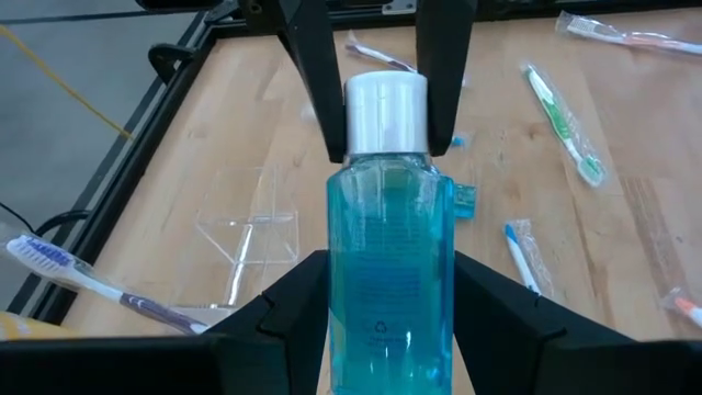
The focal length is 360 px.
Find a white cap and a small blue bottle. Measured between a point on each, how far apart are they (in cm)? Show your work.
White cap: at (386, 93), depth: about 9.0 cm
Small blue bottle: at (388, 191), depth: about 9.0 cm
Difference across the image: about 2.5 cm
Depth difference = 9.0 - 9.0 = 0.0 cm
Straight-line distance = sqrt(difference across the image^2 + depth difference^2) = sqrt(2.5^2 + 0.0^2) = 2.5 cm
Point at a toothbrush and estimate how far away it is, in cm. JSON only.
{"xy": [588, 165], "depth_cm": 35.2}
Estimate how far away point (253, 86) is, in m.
0.50
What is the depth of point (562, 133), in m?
0.38
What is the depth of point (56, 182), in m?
1.73
